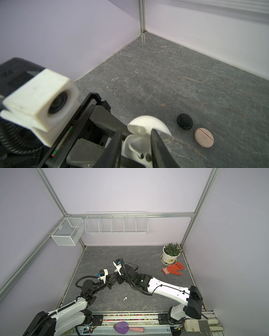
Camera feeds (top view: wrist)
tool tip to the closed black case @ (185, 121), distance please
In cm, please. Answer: 29.1 cm
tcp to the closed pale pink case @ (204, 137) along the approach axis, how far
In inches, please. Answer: 4.7 in
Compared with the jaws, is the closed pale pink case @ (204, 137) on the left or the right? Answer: Right
